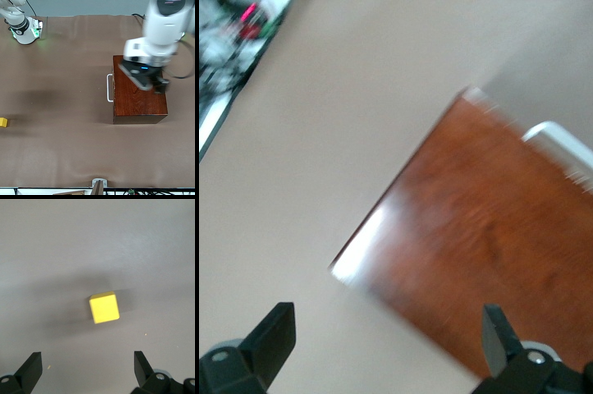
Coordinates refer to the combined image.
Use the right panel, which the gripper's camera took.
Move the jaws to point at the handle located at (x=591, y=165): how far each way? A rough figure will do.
right by 23 centimeters, then up by 9 centimeters
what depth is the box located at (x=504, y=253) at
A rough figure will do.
36 centimeters
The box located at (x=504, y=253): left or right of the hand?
right
